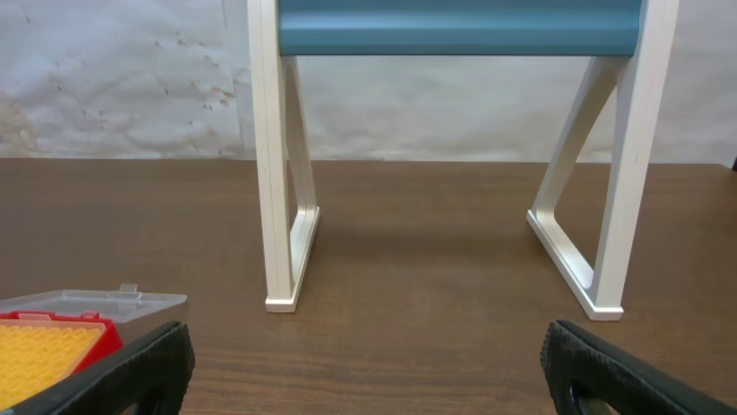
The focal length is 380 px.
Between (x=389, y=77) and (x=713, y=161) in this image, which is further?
(x=713, y=161)

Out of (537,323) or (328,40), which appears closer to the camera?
(328,40)

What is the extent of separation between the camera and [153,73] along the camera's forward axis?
0.576 meters

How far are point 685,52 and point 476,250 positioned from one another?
1.473 ft

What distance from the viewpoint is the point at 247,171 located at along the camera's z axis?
1.940 ft

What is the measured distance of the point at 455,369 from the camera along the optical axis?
286mm

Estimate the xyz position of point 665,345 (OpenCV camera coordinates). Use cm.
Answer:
(24.1, 11.0, 30.2)

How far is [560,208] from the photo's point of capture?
49.2 centimetres

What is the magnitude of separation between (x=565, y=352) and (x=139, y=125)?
695 mm

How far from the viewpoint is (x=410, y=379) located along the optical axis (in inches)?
10.98

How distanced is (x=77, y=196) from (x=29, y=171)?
15.6 centimetres

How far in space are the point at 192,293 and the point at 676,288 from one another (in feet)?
1.516

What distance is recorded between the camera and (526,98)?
1.883 feet

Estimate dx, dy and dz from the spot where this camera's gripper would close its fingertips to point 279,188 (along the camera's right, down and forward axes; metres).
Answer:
(-0.071, -0.047, 0.206)

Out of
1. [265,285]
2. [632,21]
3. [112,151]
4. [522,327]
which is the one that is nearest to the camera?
[632,21]

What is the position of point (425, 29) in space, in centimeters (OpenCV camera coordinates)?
(4.3, -13.1, 27.3)

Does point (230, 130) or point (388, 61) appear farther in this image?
point (230, 130)

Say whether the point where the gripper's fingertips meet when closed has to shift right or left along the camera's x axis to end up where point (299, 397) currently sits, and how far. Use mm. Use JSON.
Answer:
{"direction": "left", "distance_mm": 47}

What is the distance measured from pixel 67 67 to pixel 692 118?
3.178 feet

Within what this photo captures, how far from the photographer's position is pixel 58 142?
0.634 metres

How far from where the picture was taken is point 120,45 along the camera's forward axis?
56.0 cm

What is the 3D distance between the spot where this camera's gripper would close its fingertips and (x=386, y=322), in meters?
0.239

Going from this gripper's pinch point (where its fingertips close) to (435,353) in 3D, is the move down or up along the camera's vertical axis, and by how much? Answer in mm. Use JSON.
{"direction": "down", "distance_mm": 84}

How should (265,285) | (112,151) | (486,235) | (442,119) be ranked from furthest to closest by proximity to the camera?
(112,151) → (442,119) → (486,235) → (265,285)

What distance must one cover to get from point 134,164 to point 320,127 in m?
0.316

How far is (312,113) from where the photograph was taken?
0.598 meters

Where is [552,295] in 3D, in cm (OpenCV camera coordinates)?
(17.5, 8.1, 35.3)
